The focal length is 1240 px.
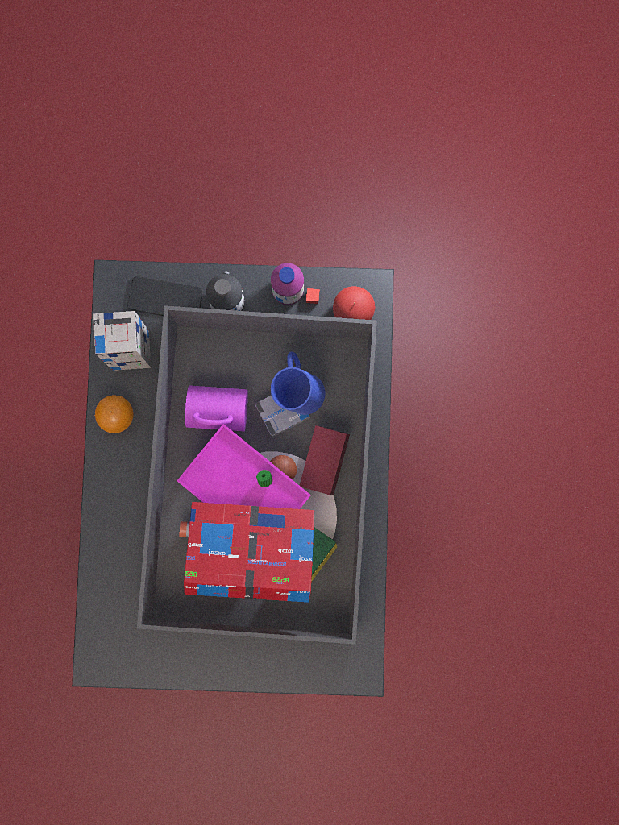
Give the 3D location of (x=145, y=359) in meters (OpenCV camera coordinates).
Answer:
(-0.318, -0.102, 2.405)

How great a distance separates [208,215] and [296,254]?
0.246 meters

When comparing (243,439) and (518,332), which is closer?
(243,439)

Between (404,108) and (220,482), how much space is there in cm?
132.3

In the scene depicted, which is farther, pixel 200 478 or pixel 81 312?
pixel 81 312

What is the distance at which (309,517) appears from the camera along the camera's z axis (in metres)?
2.311

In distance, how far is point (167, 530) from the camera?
8.036ft

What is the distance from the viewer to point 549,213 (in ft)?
10.422

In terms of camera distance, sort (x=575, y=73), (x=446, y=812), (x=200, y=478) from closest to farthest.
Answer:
(x=200, y=478) < (x=446, y=812) < (x=575, y=73)

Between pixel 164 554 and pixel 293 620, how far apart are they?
286 millimetres

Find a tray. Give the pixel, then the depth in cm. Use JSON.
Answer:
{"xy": [237, 475], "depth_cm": 235.0}

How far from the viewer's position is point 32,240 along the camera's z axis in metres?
3.167

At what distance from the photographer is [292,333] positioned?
248.3cm

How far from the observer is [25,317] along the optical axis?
314.4cm

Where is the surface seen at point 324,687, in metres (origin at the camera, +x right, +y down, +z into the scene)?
(0.029, 0.536, 2.418)

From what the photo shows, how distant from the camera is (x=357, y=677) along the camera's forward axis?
2.420 m

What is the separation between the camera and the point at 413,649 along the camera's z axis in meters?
3.051

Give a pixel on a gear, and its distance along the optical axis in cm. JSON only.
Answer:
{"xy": [264, 478], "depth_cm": 231.9}

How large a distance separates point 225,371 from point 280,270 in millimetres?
247
